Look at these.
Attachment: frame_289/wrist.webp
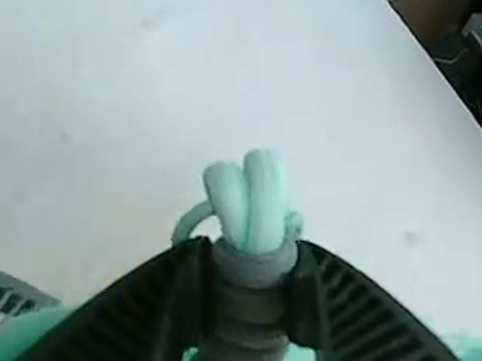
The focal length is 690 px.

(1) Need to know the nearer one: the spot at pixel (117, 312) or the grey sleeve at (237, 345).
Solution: spot at pixel (117, 312)
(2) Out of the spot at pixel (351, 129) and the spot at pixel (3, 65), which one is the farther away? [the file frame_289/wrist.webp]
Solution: spot at pixel (351, 129)
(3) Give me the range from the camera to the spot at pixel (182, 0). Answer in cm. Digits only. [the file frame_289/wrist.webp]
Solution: 49.1
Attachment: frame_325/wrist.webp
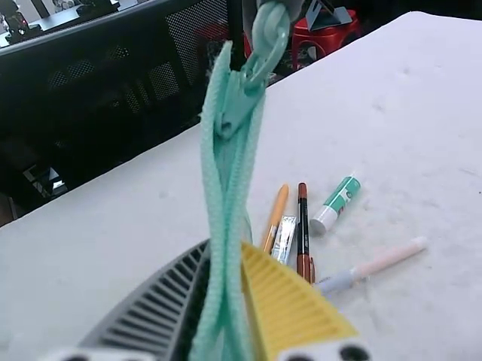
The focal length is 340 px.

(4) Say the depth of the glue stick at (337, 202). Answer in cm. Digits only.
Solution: 34.2
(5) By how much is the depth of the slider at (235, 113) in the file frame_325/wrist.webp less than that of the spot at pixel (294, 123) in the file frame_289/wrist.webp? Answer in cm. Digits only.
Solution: 33.9
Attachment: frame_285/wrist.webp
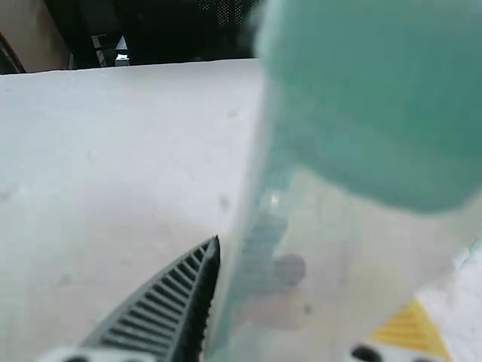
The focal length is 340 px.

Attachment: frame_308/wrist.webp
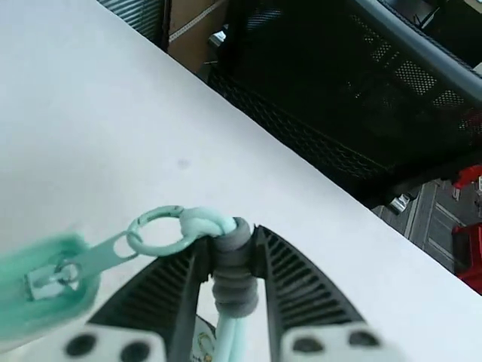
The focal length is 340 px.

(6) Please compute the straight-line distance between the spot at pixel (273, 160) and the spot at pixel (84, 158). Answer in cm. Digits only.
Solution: 22.4
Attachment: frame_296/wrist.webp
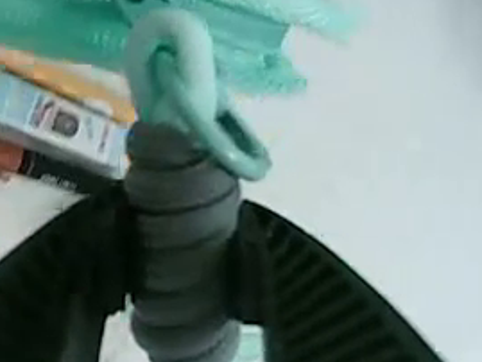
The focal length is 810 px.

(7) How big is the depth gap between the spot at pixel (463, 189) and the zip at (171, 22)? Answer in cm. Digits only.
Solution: 32.9
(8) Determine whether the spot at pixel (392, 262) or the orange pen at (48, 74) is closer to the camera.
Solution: orange pen at (48, 74)
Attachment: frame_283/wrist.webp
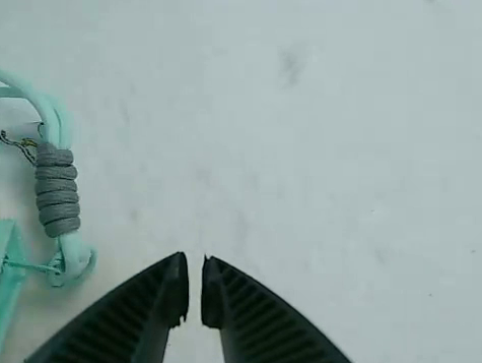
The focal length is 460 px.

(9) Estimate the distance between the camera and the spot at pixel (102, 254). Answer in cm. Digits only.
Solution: 21.3
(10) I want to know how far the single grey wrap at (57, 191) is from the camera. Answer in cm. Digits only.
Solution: 19.5
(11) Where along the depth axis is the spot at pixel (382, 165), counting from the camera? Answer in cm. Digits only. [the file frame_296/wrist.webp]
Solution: 42.5
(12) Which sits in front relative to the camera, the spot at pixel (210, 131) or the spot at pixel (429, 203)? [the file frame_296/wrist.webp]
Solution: spot at pixel (210, 131)
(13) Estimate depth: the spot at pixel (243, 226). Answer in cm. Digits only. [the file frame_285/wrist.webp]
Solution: 24.4
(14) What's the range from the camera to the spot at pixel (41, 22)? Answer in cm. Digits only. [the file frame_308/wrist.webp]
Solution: 42.2
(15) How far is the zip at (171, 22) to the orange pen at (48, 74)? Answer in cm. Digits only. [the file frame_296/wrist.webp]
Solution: 21.0
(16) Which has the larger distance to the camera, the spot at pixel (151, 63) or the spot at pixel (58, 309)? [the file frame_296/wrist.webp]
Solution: spot at pixel (151, 63)
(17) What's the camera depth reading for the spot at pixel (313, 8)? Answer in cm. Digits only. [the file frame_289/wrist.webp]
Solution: 53.4
